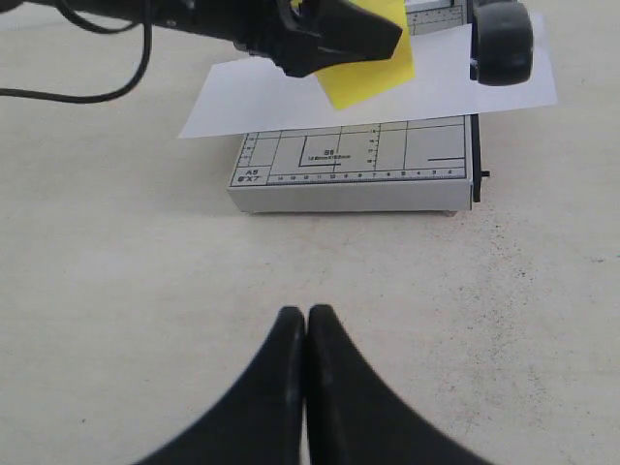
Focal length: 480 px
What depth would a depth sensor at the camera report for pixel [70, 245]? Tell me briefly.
It's roughly 42.8 cm from the lens.
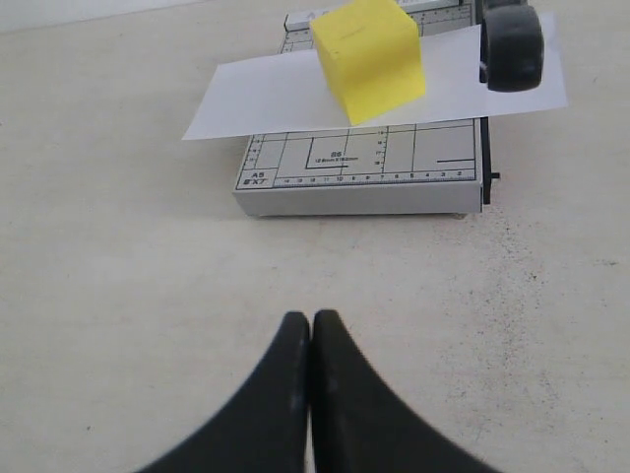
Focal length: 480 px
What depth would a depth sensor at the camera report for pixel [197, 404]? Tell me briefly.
It's roughly 31.2 cm from the lens.
